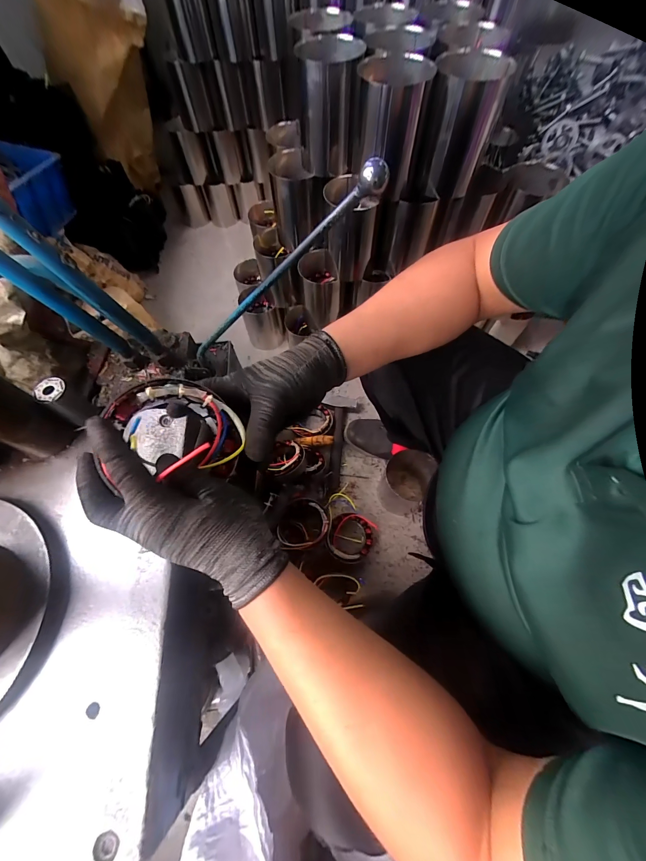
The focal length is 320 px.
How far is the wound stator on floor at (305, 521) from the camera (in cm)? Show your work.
Endpoints: (277, 525), (328, 524)
True size ≈ 12.3 cm
Apparent size = √((328 − 277)² + (525 − 524)²) = 51 px
Depth = focal length × true size / apparent size = 320 × 12.3 / 51 = 77.2 cm
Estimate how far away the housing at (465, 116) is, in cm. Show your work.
Endpoints: (489, 52), (438, 195)
True size ≈ 27.4 cm
Apparent size = √((489 − 438)² + (195 − 52)²) = 152 px
Depth = focal length × true size / apparent size = 320 × 27.4 / 152 = 57.7 cm
